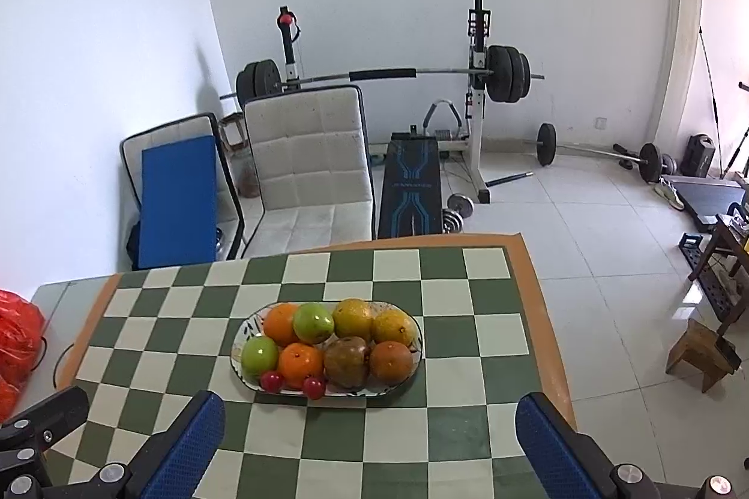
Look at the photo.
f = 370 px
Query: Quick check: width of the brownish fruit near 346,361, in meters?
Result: Close to 0.055 meters.
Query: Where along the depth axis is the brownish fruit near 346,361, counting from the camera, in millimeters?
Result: Close to 448 millimeters.
